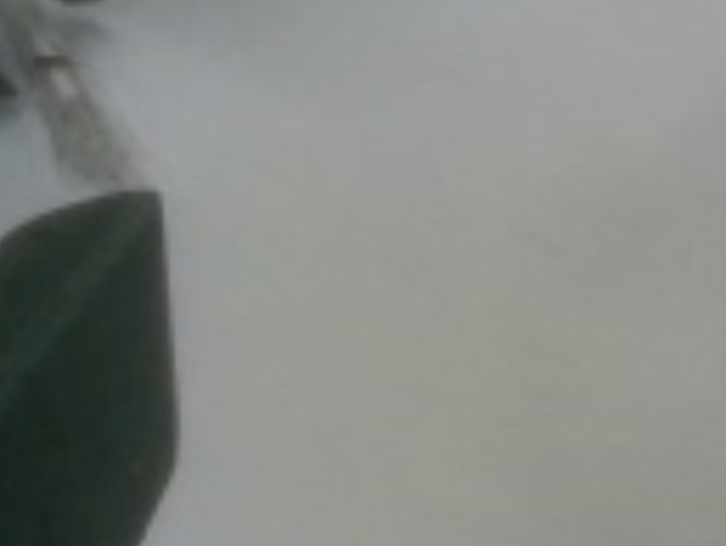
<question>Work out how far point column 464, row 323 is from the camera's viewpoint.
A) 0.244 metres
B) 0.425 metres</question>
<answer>A</answer>
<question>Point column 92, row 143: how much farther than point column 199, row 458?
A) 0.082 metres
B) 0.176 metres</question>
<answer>A</answer>
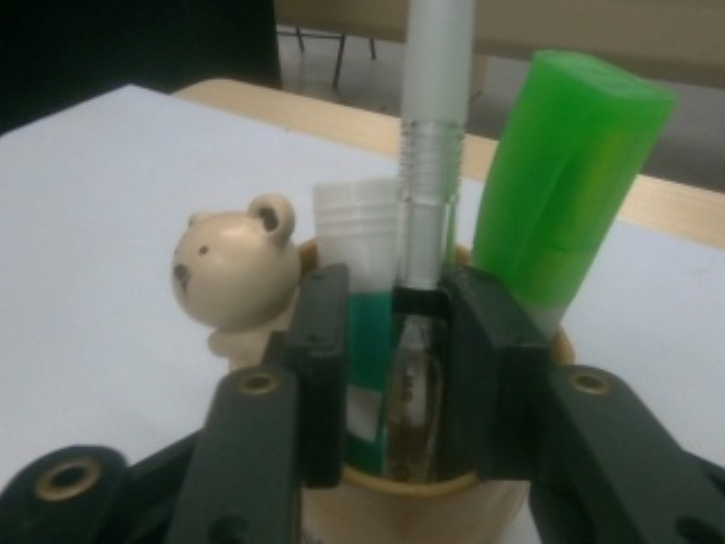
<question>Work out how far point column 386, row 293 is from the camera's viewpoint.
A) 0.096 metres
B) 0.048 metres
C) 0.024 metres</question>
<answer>A</answer>
